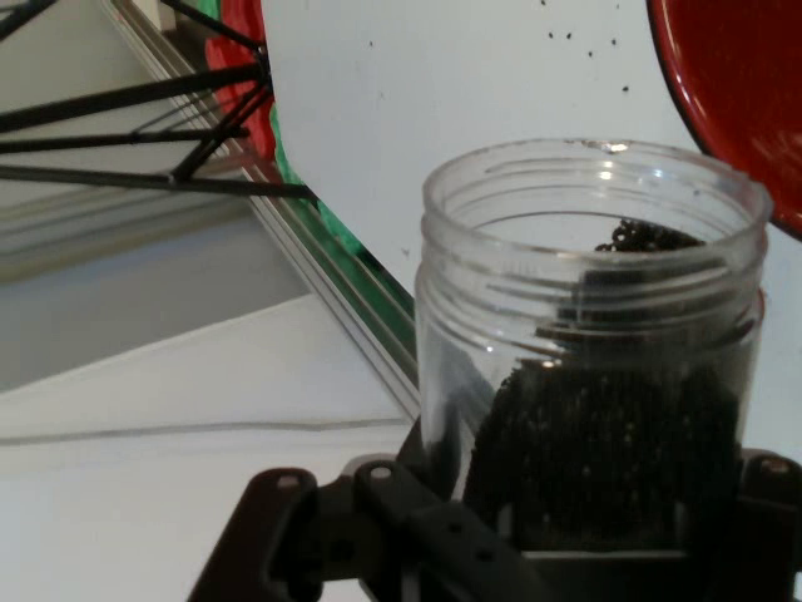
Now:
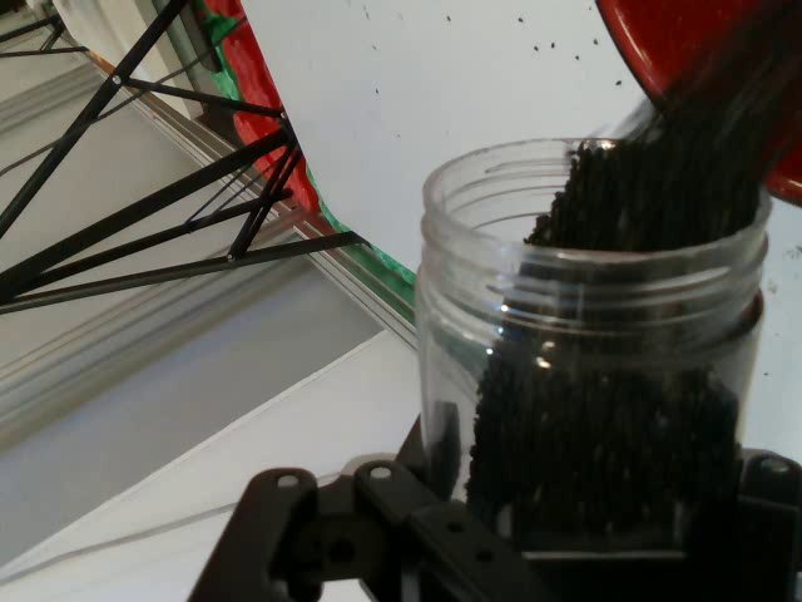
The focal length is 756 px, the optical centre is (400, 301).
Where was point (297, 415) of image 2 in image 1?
[203, 357]
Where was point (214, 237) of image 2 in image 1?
[156, 157]
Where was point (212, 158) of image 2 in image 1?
[169, 75]
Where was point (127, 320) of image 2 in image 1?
[44, 218]
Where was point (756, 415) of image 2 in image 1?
hidden
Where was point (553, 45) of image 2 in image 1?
[569, 36]
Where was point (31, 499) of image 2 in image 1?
out of view
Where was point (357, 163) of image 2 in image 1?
[329, 115]
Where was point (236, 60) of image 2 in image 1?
out of view
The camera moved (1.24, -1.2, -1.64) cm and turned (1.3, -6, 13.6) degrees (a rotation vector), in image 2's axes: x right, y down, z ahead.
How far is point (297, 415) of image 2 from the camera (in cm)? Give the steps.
Match in image 1: (203, 357)
Lens distortion: small
Corrected for the turn = (203, 357) rotated by (-1.3, 6, -13.6) degrees = (305, 408)
Parallax in x = 305 - 297 = 8 px, too small to triangulate
Depth by eye ≈ 93.5 cm
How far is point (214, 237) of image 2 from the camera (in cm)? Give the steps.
Match in image 1: (156, 157)
Lens distortion: small
Corrected for the turn = (156, 157) rotated by (-1.3, 6, -13.6) degrees = (217, 229)
Parallax in y = 229 - 237 = -8 px, too small to triangulate
Depth by eye ≈ 130.7 cm
